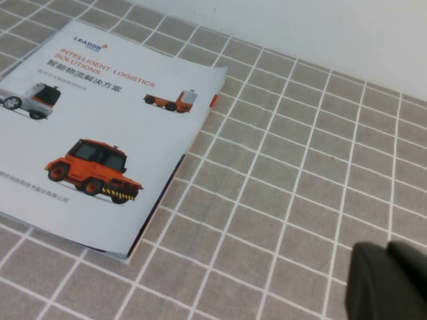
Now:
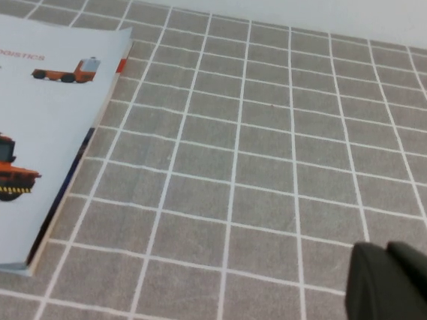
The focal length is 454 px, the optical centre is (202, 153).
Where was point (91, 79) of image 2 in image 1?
[188, 110]
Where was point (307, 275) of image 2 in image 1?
[329, 310]
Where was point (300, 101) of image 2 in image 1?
[359, 157]
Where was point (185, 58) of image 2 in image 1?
[266, 100]
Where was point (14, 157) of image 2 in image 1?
[125, 169]
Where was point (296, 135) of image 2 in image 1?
[347, 188]
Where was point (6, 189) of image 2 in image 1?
[117, 194]
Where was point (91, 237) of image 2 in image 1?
[171, 244]
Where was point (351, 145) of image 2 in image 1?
[394, 206]
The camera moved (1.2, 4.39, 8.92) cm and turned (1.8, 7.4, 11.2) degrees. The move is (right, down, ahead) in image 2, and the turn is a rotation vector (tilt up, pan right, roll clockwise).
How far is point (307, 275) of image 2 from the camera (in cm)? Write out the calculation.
Same point in image 1: (329, 310)
Lens distortion: small
Corrected for the turn = (329, 310) rotated by (-1.8, -7.4, -11.2) degrees = (298, 299)
Disparity in y = 299 - 275 = 24 px
Pixels from centre = 299 - 153 = 146 px
Depth = (focal length × move down - pixels from centre × move ahead) / disparity = (454 × 4.39 - 146 × 8.92) / 24 = (1993.06 - 1302.32) / 24 = 690.74 / 24 = 28.8 cm
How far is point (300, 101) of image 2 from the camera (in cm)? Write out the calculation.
Same point in image 1: (359, 157)
Lens distortion: small
Corrected for the turn = (359, 157) rotated by (-1.8, -7.4, -11.2) degrees = (295, 147)
Disparity in y = 147 - 101 = 46 px
Pixels from centre = 147 - 153 = -6 px
Depth = (focal length × move down - pixels from centre × move ahead) / disparity = (454 × 4.39 - (-6) × 8.92) / 46 = (1993.06 - (-53.52)) / 46 = 2046.58 / 46 = 44.5 cm
